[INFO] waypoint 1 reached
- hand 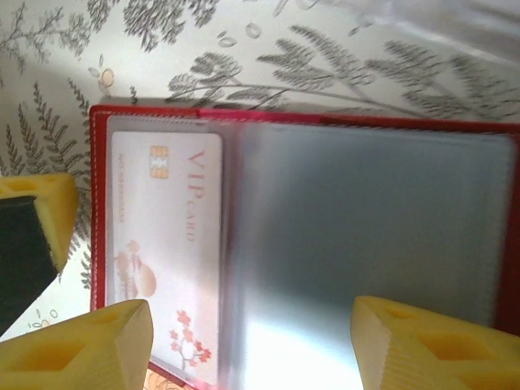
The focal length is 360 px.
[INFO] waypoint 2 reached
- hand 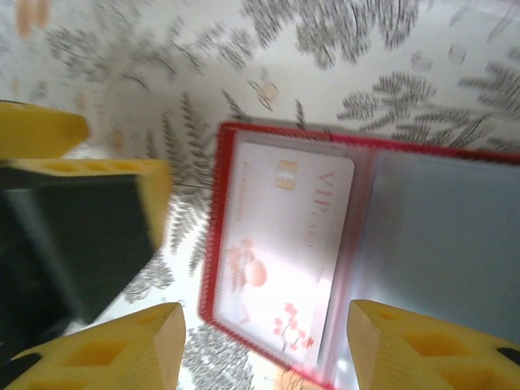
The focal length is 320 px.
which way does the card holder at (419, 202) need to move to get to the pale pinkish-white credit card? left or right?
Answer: Left.
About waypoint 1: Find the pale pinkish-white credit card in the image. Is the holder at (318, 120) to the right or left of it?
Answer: Right.
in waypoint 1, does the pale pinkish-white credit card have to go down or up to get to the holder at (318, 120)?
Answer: Up.
